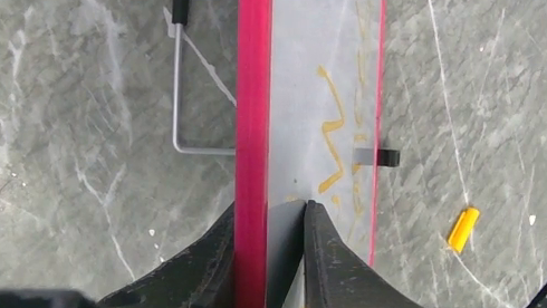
the yellow marker cap left/right of gripper	Right
measured depth of the yellow marker cap	17 in
